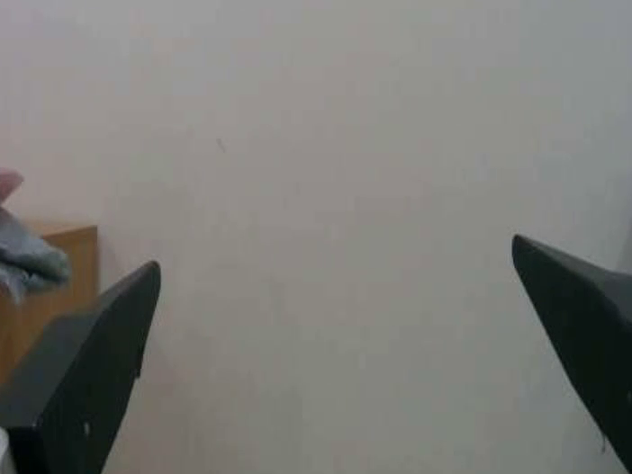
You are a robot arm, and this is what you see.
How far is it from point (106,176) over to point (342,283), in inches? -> 14.4 inches
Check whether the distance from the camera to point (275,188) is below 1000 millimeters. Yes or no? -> Yes
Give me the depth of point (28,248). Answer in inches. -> 14.9 inches
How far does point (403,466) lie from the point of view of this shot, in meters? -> 0.663 meters
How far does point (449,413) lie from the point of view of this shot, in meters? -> 0.652 meters
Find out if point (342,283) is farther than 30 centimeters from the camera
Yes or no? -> Yes
